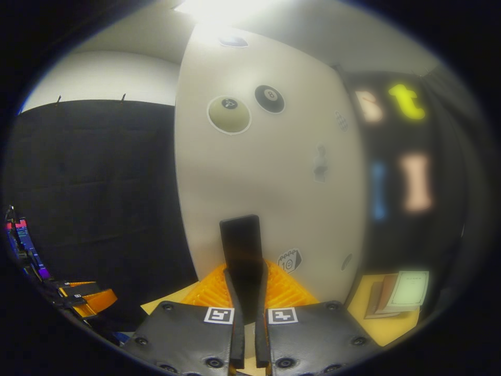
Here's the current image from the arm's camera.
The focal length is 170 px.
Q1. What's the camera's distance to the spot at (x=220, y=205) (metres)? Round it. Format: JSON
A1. {"result_m": 0.12}

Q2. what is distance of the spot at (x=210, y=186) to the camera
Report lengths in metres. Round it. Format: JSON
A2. {"result_m": 0.11}

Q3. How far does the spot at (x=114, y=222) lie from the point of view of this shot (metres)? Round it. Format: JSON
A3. {"result_m": 0.38}

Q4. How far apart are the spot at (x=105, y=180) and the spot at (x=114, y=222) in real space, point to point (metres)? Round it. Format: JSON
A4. {"result_m": 0.15}

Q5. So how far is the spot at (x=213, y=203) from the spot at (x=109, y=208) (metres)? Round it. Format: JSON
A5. {"result_m": 0.48}

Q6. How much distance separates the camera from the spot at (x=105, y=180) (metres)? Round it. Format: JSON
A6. {"result_m": 0.37}

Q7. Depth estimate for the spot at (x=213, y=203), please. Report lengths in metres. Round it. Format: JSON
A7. {"result_m": 0.11}

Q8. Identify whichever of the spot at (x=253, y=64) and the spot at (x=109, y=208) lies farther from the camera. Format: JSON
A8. {"result": "spot at (x=109, y=208)"}

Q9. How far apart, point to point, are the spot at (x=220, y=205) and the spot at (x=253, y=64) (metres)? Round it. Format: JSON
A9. {"result_m": 0.16}

